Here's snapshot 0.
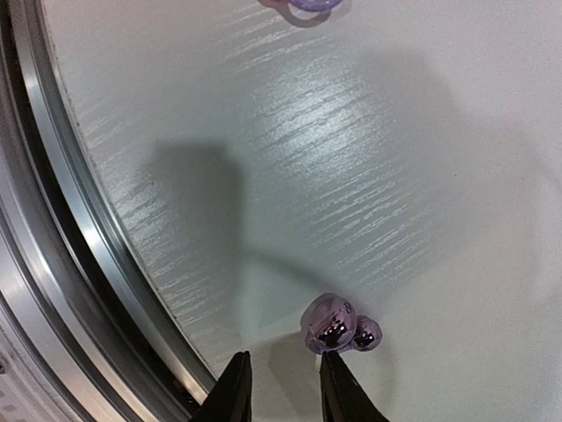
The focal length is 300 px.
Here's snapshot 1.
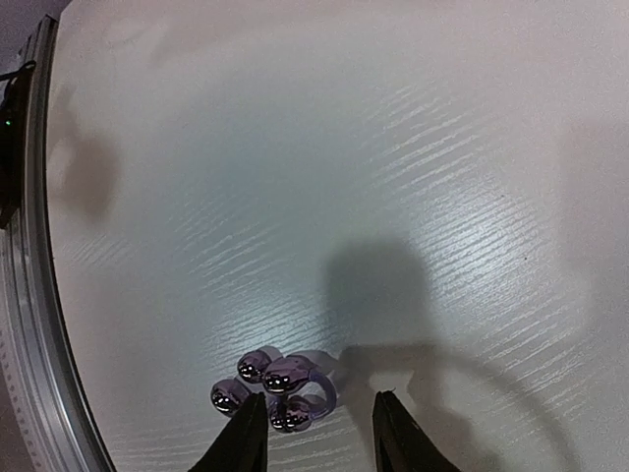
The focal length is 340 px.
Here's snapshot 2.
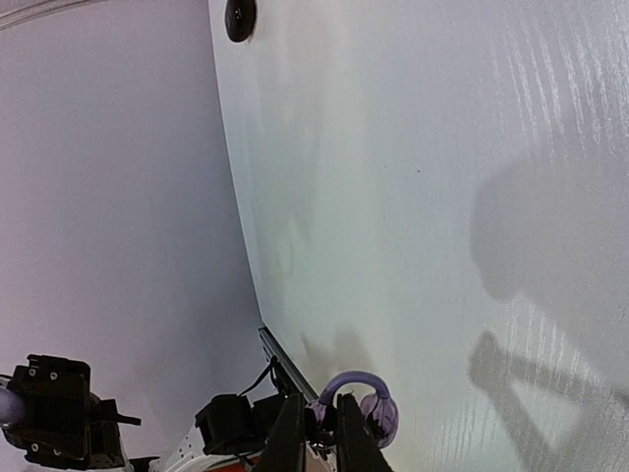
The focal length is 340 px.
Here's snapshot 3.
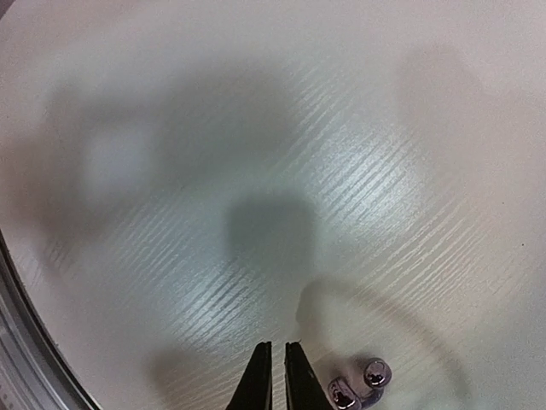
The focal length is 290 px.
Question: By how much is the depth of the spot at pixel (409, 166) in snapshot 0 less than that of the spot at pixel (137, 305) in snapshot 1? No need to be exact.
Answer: 2 inches

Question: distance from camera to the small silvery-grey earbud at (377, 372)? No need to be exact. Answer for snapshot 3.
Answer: 4 inches

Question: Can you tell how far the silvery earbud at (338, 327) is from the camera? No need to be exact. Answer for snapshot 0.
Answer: 4 inches

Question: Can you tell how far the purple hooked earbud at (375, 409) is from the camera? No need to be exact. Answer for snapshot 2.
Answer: 4 inches

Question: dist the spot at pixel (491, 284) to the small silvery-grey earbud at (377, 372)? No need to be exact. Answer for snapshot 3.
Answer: 3 inches

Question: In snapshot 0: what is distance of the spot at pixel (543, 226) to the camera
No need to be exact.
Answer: 5 inches

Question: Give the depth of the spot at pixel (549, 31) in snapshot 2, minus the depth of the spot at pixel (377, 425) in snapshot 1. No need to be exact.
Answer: -1 inch

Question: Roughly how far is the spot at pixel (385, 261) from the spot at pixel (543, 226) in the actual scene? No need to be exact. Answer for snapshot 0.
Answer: 4 inches

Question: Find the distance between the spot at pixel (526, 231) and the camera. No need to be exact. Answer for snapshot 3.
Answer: 4 inches

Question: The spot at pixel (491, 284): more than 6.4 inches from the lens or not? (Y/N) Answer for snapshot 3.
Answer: N

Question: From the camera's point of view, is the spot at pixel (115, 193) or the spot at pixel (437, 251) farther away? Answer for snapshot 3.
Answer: the spot at pixel (115, 193)

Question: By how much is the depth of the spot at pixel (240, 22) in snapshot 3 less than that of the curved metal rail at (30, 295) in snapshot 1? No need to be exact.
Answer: 3 inches

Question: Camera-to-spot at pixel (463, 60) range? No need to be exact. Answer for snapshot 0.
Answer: 4 inches

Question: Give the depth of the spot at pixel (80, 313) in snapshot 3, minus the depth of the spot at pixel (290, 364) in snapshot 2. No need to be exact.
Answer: -13 inches

